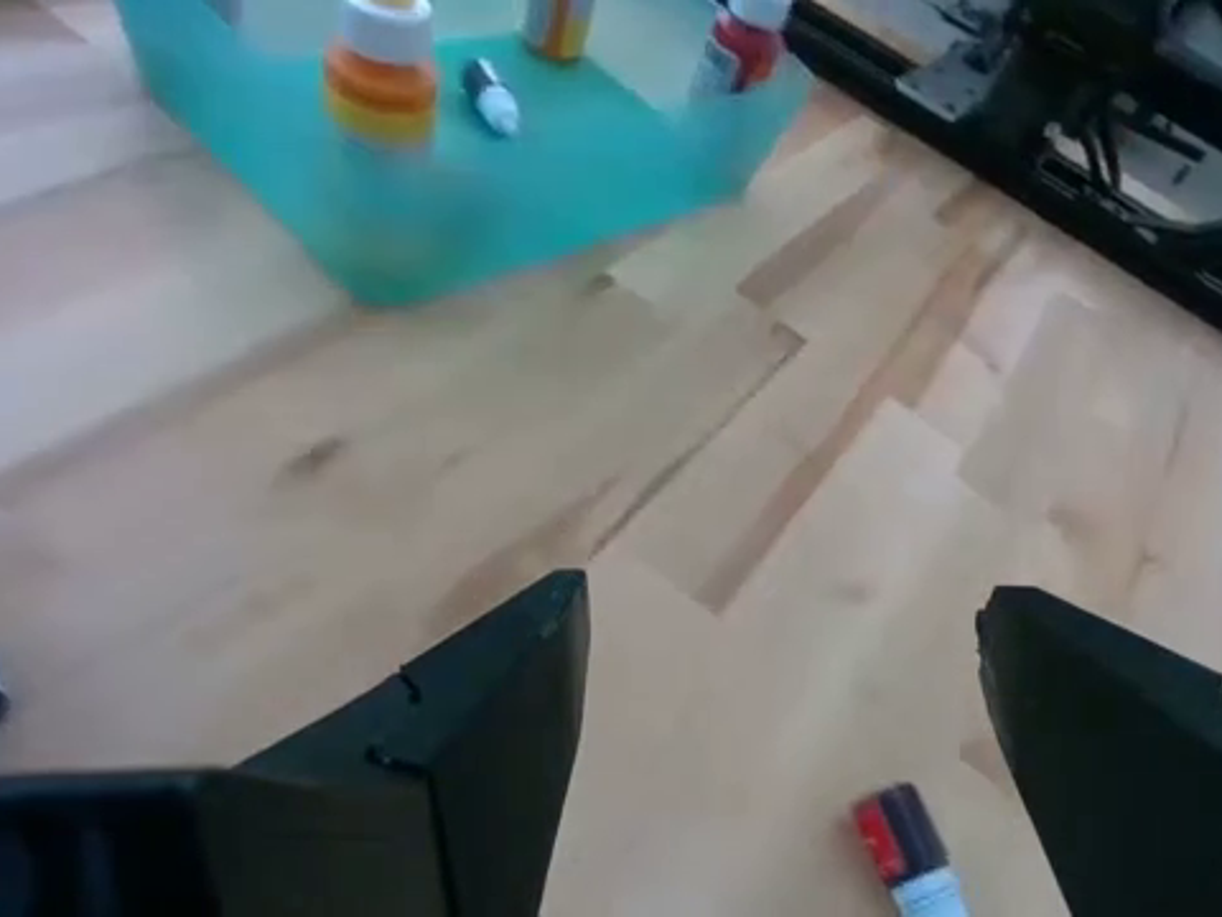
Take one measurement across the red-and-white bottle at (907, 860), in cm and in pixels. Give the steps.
Physical size ≈ 2.0 cm
Endpoints: (880, 873), (944, 843)
Apparent size = √((944 - 880)² + (873 - 843)²) = 71 px
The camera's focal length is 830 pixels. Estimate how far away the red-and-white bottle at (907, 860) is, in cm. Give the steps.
Depth = focal length · physical size / apparent size = 830 · 2.0 / 71 = 23.4 cm
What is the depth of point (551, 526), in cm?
27.1
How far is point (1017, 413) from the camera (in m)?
0.411
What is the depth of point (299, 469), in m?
0.250
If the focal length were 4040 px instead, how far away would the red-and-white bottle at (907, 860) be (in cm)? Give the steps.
Depth = focal length · physical size / apparent size = 4040 · 2.0 / 71 = 113.8 cm
